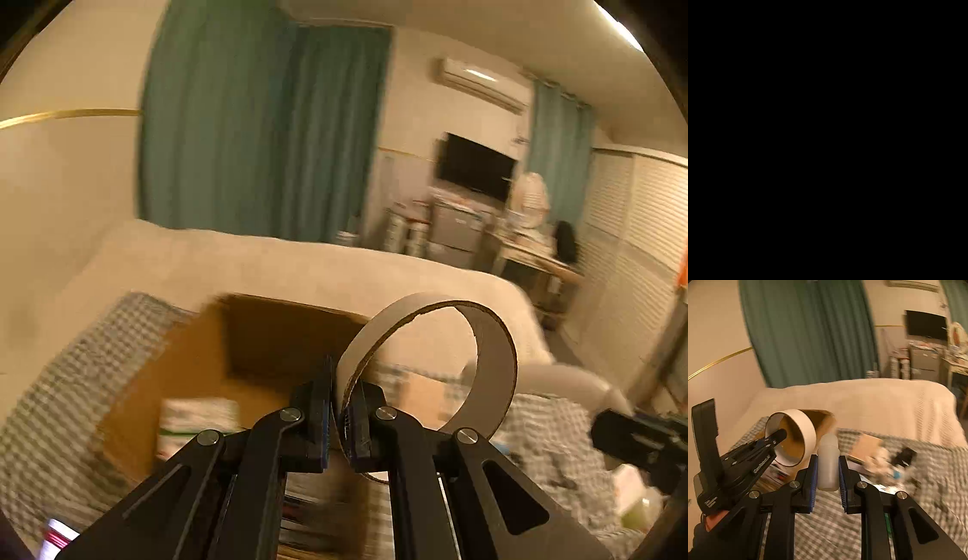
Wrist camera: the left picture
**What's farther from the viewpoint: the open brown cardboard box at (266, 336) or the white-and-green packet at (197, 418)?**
open brown cardboard box

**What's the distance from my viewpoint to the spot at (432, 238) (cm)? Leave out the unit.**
187.7

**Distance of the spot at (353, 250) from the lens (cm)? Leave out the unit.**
71.6

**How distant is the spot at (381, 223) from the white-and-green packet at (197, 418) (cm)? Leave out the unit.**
223.0

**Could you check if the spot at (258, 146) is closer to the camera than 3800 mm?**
Yes

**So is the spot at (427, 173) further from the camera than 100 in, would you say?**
No

